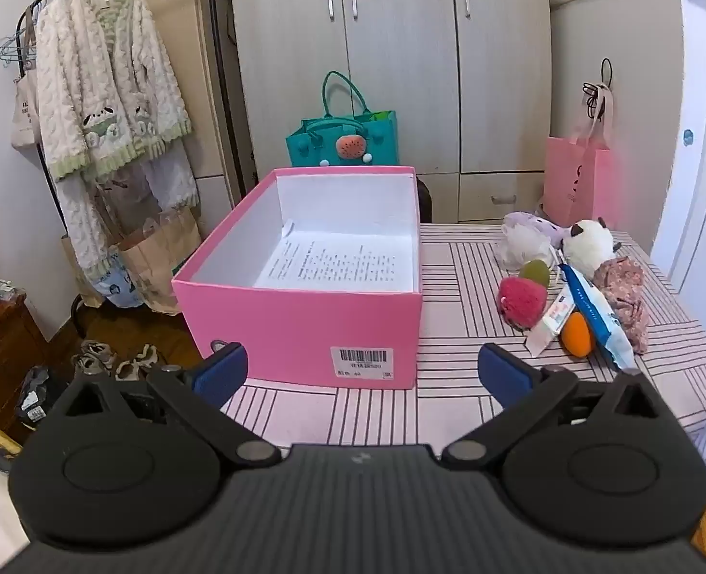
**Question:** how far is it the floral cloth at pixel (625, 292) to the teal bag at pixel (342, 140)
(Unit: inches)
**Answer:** 31.0

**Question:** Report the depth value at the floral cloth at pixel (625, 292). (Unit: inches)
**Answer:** 11.6

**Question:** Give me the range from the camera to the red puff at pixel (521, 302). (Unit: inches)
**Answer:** 13.6

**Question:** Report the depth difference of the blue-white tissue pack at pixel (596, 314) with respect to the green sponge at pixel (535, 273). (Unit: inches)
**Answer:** -3.6

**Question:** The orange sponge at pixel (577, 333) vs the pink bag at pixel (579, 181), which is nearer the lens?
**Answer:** orange sponge

